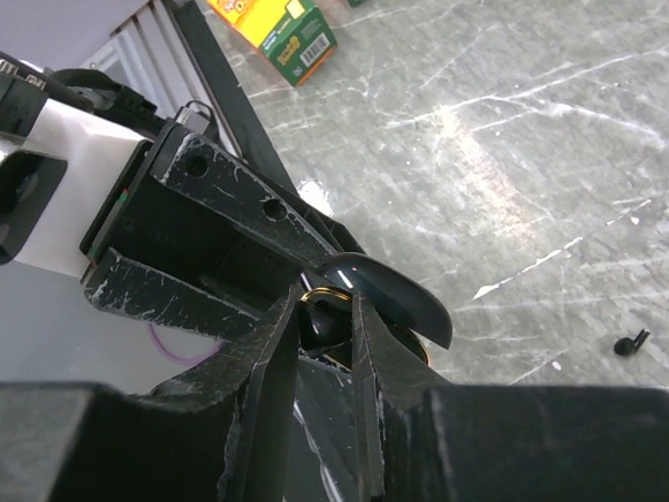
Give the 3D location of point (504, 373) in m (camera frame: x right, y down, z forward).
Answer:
(0.153, 0.110, 0.402)

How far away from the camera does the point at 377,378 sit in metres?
0.081

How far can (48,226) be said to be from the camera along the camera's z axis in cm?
16.2

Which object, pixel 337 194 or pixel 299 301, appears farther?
pixel 337 194

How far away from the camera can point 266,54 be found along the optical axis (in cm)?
45.7

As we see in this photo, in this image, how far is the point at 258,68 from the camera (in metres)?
0.540

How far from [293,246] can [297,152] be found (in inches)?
13.71

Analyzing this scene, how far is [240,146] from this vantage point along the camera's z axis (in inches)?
21.12

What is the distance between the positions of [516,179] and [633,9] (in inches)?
7.37

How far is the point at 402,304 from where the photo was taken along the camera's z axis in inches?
5.95

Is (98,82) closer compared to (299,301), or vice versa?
(299,301)

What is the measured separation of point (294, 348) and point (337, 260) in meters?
0.062

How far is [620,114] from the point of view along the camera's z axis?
0.400m

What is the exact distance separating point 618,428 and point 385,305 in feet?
0.395

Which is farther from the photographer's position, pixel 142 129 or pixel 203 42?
pixel 203 42

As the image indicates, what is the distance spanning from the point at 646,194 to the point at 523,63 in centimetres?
16.7

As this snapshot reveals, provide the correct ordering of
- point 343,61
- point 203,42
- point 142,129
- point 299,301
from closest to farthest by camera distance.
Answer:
1. point 299,301
2. point 142,129
3. point 343,61
4. point 203,42

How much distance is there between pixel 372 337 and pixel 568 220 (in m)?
0.364

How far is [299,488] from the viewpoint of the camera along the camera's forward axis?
3.16 inches

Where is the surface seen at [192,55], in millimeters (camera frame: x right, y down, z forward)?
(-183, -253, 584)

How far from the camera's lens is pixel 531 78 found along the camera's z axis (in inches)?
16.94

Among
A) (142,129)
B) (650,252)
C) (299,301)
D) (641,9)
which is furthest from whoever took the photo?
(641,9)

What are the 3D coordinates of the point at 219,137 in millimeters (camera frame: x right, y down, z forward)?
(-139, -137, 547)
